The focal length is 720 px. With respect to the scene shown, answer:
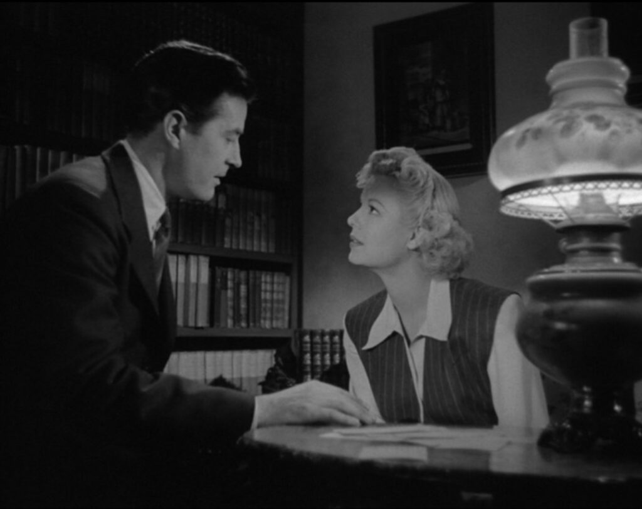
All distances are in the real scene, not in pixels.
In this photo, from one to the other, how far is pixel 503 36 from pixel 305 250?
1299mm

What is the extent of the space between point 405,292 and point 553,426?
2.40 ft

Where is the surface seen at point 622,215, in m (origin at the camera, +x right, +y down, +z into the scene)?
(0.57, -0.08, 1.37)

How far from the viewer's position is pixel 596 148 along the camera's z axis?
1.07 m

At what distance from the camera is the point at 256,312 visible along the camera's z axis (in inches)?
121

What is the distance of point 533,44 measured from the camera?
9.54ft

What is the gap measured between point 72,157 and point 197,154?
1.13 m

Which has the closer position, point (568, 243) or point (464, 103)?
point (568, 243)

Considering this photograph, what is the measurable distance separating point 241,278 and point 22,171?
98cm

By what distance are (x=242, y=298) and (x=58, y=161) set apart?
3.07 feet

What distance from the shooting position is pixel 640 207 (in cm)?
135

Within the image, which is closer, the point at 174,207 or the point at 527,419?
the point at 527,419

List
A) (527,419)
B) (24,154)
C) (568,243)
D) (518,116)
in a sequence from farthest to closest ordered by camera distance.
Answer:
1. (518,116)
2. (24,154)
3. (527,419)
4. (568,243)

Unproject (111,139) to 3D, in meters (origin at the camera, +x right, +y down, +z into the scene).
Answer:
(-0.78, -0.43, 2.69)

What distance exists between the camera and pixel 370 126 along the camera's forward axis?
331 centimetres

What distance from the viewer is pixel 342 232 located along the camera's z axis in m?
3.36

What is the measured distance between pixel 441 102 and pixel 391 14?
0.54 m

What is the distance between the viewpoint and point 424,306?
1798 mm

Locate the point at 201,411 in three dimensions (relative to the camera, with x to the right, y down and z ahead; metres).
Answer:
(-0.19, 0.24, 1.12)

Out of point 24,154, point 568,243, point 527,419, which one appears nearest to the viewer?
point 568,243

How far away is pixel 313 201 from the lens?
11.3 ft

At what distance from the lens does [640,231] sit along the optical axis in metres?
2.60

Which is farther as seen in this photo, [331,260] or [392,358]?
[331,260]
